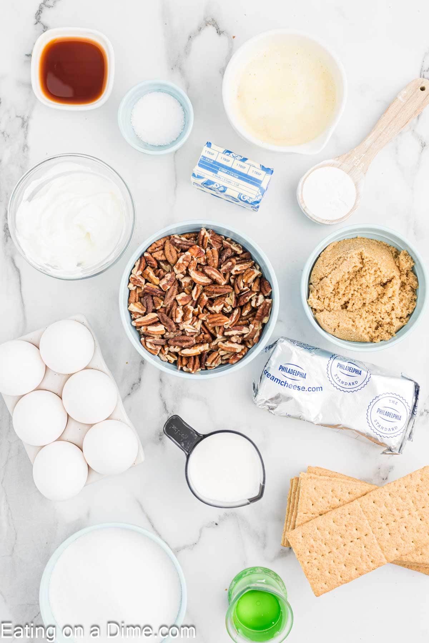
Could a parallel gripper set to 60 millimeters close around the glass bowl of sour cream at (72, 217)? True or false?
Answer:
False
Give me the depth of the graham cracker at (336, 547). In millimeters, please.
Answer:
562 millimeters
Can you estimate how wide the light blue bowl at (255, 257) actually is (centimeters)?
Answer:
12.6 centimeters
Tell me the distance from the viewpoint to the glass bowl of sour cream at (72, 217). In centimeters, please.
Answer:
55.6 centimeters
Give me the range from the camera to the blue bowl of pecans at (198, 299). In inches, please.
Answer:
21.7 inches
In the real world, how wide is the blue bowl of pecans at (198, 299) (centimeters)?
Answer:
12.7 centimeters
